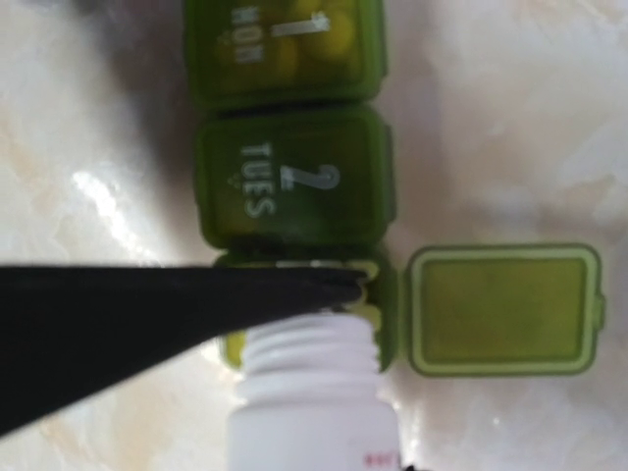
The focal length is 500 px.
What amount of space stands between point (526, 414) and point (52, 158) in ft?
0.50

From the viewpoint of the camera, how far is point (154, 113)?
0.430 ft

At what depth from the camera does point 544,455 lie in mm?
122

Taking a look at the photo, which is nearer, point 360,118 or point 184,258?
point 360,118

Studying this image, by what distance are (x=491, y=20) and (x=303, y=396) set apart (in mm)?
94

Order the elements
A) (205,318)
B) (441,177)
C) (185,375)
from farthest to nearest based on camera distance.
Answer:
1. (185,375)
2. (441,177)
3. (205,318)

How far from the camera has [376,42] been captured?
0.309 ft

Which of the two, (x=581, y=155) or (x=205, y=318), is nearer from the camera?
(x=205, y=318)

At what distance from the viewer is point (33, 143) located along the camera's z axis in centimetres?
14.1

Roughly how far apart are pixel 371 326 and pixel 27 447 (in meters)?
0.15

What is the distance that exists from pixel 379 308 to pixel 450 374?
0.02m

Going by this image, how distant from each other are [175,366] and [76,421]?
4.7 centimetres

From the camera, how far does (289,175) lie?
100mm

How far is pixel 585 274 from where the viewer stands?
9.5 centimetres

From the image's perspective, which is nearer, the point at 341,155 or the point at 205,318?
the point at 205,318

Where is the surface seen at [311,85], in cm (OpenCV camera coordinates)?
(0.0, -3.0, 9.7)

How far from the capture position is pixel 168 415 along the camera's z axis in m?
0.14

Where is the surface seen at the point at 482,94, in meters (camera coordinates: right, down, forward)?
(0.041, -0.033, 0.113)

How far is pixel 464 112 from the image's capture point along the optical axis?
0.375 feet

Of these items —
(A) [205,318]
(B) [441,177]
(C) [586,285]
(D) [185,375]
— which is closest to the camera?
(A) [205,318]

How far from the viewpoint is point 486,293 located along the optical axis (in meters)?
0.10

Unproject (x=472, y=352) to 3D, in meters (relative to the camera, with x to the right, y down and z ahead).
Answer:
(0.035, 0.025, 0.102)

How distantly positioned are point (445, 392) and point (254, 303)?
0.244 ft
